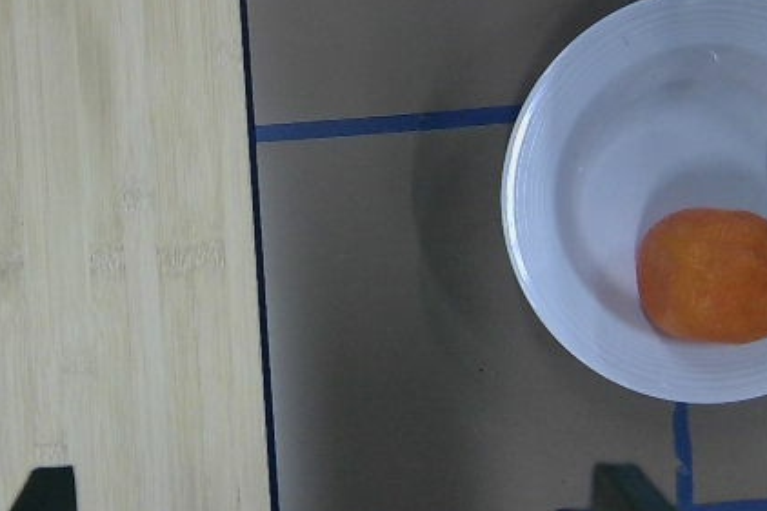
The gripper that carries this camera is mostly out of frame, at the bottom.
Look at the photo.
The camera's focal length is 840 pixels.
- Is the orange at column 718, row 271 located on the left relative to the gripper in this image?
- no
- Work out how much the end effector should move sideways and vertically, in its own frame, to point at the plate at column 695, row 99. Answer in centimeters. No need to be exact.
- right 23 cm and up 7 cm
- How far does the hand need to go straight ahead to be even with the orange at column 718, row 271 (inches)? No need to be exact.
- 10 in
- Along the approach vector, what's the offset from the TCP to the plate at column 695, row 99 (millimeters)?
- 319 mm
